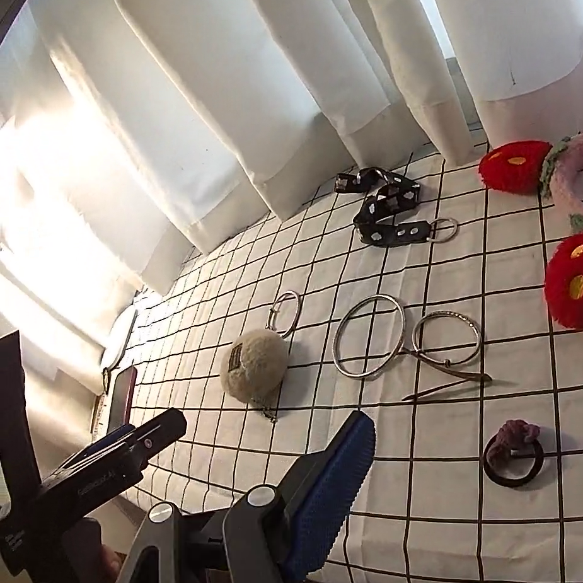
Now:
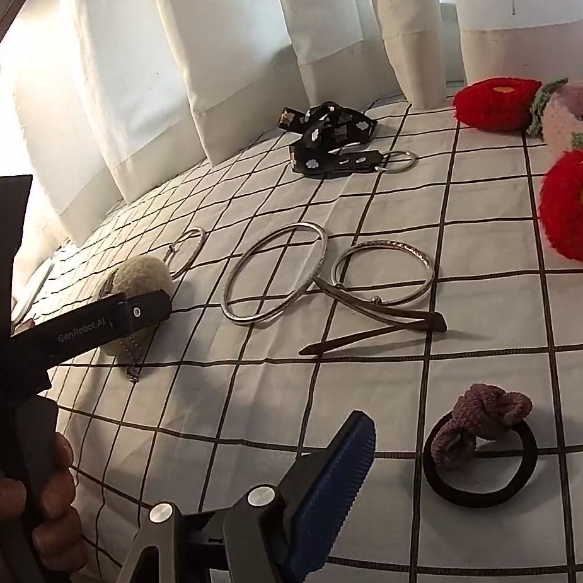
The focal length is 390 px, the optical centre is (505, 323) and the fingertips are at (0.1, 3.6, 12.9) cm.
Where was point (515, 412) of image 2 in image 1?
[530, 436]
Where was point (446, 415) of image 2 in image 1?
[493, 437]
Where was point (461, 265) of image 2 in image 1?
[499, 329]
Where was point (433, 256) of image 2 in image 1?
[479, 323]
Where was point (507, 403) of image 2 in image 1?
[526, 430]
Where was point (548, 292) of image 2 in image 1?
[554, 349]
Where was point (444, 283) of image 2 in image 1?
[488, 345]
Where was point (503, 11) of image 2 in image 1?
[504, 82]
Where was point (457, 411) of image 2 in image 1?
[498, 436]
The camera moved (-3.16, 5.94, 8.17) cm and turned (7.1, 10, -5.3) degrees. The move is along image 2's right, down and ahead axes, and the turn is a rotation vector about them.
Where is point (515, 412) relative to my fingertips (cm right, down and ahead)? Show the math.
Match in image 1: (530, 436)
Lens distortion: too large to triangulate
Depth ≈ 11.3 cm
Right of the camera = (x - centre x) × depth / focal length = (515 - 505) × 11.3 / 390 = 0.3 cm
Down from the camera = (y - centre y) × depth / focal length = (412 - 323) × 11.3 / 390 = 2.6 cm
Offset = (right, down, depth) - fingertips = (0.3, 2.6, 11.3) - (0.1, 3.6, 12.9) = (0.2, -1.0, -1.6) cm
Between the fingers? maybe
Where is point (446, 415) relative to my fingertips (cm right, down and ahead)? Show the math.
Match in image 1: (493, 437)
Lens distortion: small
Without the rotation = (493, 437) rotated by (-7.1, -10, 5.3) degrees = (408, 490)
Parallax in y = 490 - 415 = 75 px
Pixels from centre = 490 - 323 = 167 px
Depth = (focal length × move down - pixels from centre × move ahead) / parallax = (390 × 5.94 - 167 × 8.17) / 75 = (2316.6 - 1364.39) / 75 = 952.21 / 75 = 12.7 cm
Right of the camera = (x - centre x) × depth / focal length = (446 - 505) × 12.7 / 390 = -1.9 cm
Down from the camera = (y - centre y) × depth / focal length = (415 - 323) × 12.7 / 390 = 3.0 cm
Offset = (right, down, depth) - fingertips = (-1.9, 3.0, 12.7) - (0.1, 3.6, 12.9) = (-2.0, -0.6, -0.2) cm
Between the fingers? maybe
